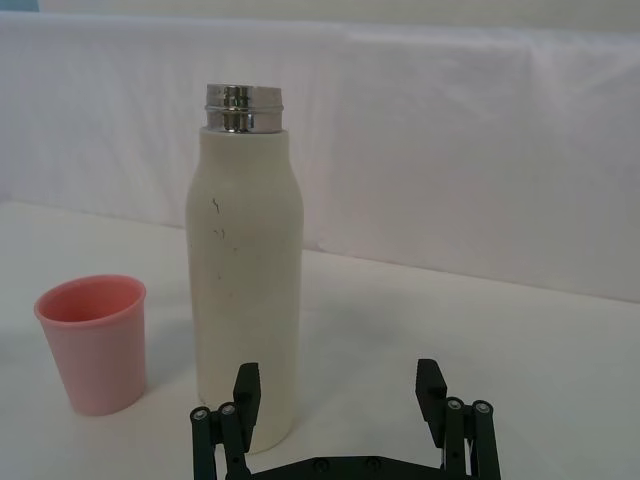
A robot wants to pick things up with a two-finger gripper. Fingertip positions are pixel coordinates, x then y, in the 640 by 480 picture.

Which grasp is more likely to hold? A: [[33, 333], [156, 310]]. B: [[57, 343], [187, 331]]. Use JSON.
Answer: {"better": "A", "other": "finger_hits_object"}

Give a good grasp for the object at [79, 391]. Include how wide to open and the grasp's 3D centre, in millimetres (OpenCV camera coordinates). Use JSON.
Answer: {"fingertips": [[23, 350], [164, 317]], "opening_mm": 90, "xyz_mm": [-162, 62, 282]}

